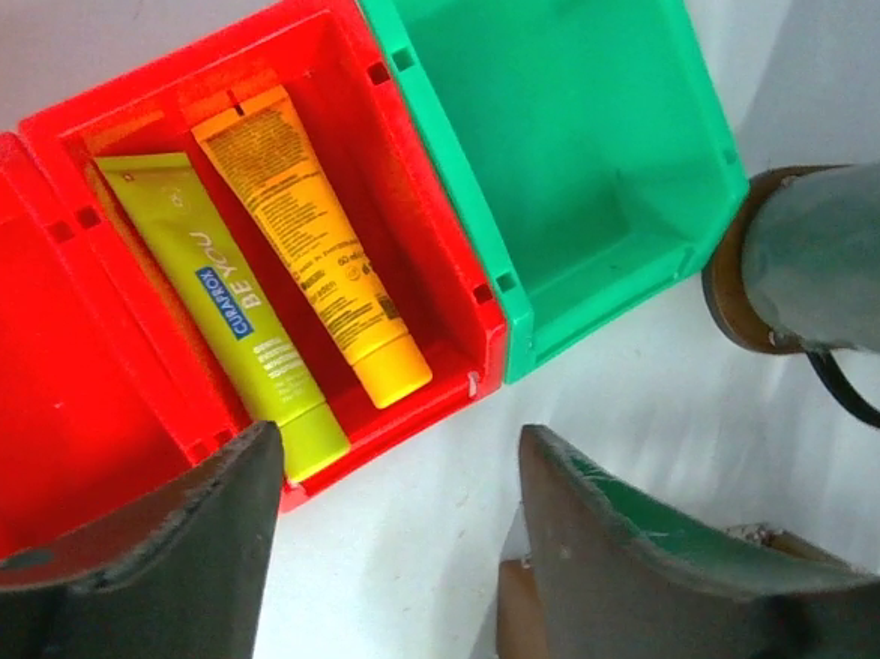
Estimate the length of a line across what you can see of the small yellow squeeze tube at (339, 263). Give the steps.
Actual size ≈ 14.6 cm
Edges: (237, 110), (421, 384)
Apparent size = √((421 − 237)² + (384 − 110)²) = 330 px
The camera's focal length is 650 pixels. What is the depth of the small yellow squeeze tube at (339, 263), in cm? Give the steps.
Depth = focal length × actual size / apparent size = 650 × 14.6 / 330 = 28.8 cm
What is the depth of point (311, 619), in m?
0.341
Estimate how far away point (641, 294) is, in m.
0.318
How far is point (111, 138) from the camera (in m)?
0.235
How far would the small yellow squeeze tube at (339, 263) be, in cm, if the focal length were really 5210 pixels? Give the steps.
Depth = focal length × actual size / apparent size = 5210 × 14.6 / 330 = 230.5 cm
